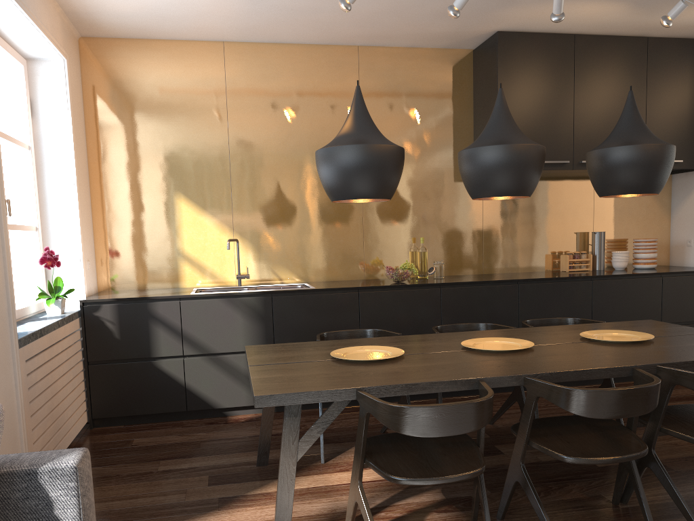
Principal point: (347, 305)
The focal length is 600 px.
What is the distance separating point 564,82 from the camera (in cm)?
474

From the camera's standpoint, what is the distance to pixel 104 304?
4038 mm

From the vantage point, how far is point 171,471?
329cm

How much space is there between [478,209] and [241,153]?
206 centimetres

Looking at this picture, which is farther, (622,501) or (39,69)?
(39,69)

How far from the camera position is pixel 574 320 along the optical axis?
13.0 ft

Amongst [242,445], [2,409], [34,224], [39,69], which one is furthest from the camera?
[34,224]

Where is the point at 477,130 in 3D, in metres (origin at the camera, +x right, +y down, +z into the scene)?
(1.10, -1.47, 5.05)

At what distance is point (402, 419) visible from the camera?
2049mm

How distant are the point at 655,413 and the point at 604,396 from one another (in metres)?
0.54

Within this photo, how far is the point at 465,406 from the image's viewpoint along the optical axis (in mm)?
2057

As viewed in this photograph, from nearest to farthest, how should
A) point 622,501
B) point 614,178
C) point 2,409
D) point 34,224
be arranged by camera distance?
point 2,409, point 622,501, point 614,178, point 34,224

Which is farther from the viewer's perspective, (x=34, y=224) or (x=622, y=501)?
(x=34, y=224)

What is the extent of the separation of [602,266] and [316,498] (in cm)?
365

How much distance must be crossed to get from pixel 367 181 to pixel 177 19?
249cm

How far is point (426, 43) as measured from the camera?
487 centimetres

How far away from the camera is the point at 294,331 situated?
169 inches

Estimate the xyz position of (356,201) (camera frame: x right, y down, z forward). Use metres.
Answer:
(0.04, -0.50, 2.92)

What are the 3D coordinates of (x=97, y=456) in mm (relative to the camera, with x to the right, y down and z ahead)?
(-1477, 897, 3555)

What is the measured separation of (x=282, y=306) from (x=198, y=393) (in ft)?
2.75

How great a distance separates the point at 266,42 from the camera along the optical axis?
471cm

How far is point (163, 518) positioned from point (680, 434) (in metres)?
2.27

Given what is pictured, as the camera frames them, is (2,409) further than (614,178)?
No
